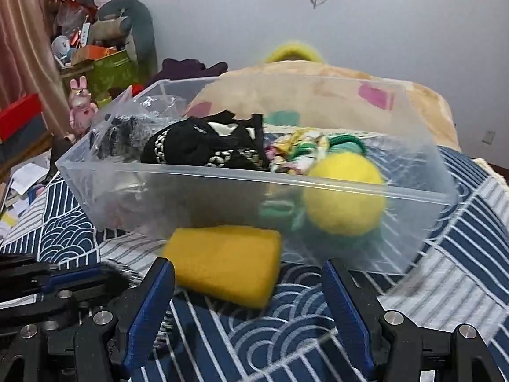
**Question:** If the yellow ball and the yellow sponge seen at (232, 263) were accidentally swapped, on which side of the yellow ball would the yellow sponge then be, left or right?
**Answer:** Right.

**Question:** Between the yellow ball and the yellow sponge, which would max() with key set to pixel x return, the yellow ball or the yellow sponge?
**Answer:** The yellow ball.

